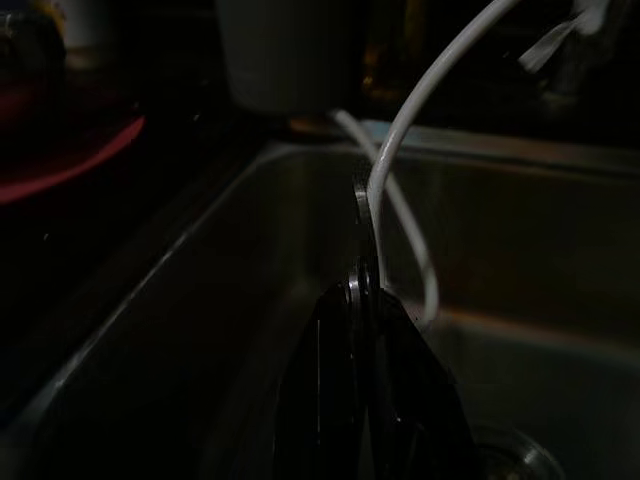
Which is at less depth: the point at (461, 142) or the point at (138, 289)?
The point at (138, 289) is nearer the lens.
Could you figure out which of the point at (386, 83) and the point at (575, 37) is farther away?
Probably the point at (386, 83).
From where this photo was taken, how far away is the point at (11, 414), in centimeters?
The depth is 15.7 cm.
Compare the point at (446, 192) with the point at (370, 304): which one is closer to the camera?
The point at (370, 304) is in front.
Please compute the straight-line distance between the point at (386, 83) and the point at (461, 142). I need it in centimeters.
Looks like 8.8 cm.
